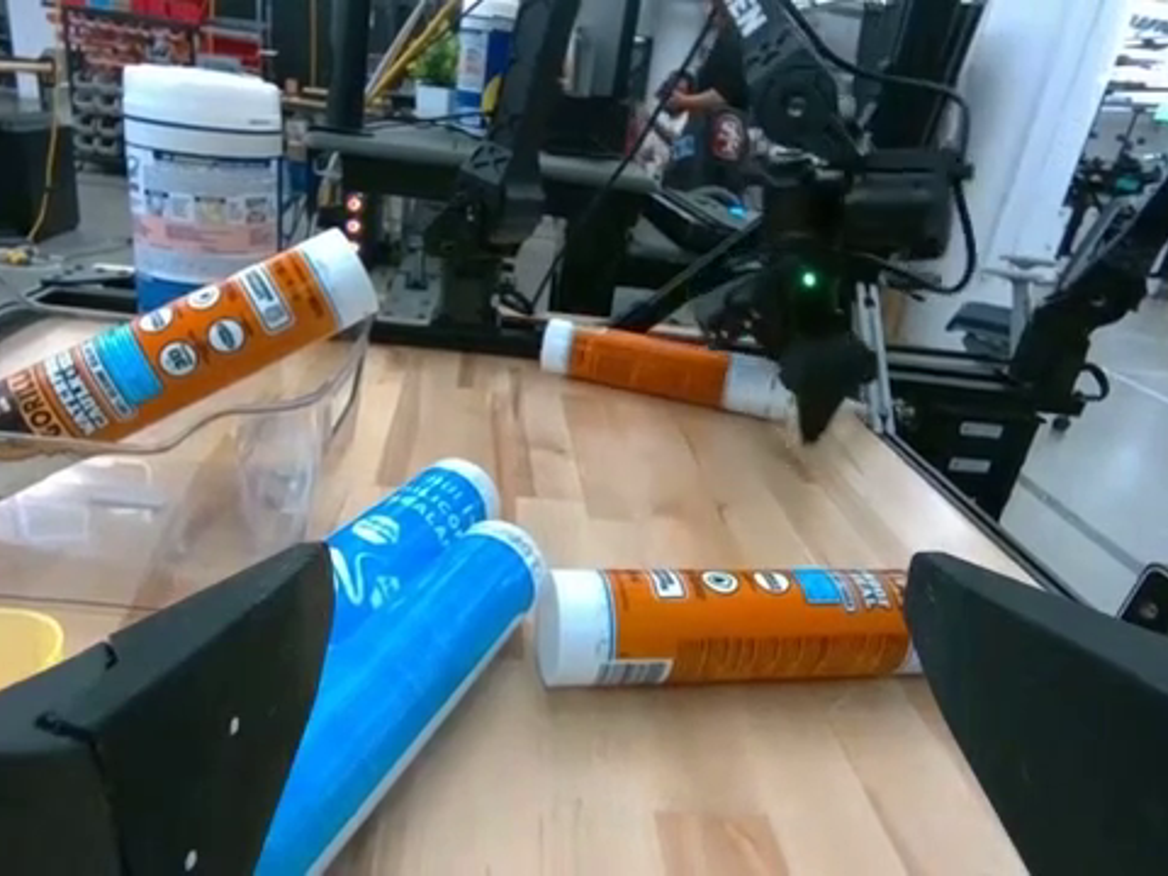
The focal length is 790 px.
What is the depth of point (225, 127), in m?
0.530
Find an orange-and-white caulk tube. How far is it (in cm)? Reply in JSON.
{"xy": [149, 366], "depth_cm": 34.7}
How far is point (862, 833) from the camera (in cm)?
28.5
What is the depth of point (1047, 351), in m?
0.785
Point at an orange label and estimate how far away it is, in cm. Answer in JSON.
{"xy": [760, 624], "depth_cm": 32.7}
